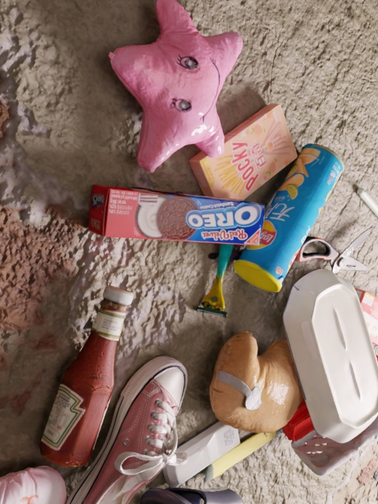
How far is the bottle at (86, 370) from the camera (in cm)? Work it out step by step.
Opposite edges: (120, 288), (59, 466)
Actual size parallel to the image plane: about 21.7 cm
Apparent size = sqrt((120 - 59)^2 + (466 - 288)^2) = 188 px
Focal length: about 640 px
Distance from the camera = focal length * actual size / apparent size = 640 * 21.7 / 188 = 73.9 cm
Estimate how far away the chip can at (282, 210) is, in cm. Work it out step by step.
Opposite edges: (323, 146), (251, 285)
Actual size parallel to the image plane: about 21.9 cm
Apparent size = sqrt((323 - 251)^2 + (285 - 146)^2) = 157 px
Distance from the camera = focal length * actual size / apparent size = 640 * 21.9 / 157 = 89.3 cm
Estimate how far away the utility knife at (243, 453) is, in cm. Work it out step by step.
Opposite edges: (204, 479), (274, 432)
Actual size parallel to the image plane: about 12.8 cm
Apparent size = sqrt((274 - 204)^2 + (479 - 432)^2) = 84 px
Distance from the camera = focal length * actual size / apparent size = 640 * 12.8 / 84 = 97.5 cm
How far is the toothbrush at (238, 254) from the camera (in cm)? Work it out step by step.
Opposite edges: (207, 255), (299, 257)
Actual size parallel to the image plane: about 13.1 cm
Apparent size = sqrt((299 - 207)^2 + (257 - 255)^2) = 92 px
Distance from the camera = focal length * actual size / apparent size = 640 * 13.1 / 92 = 91.1 cm
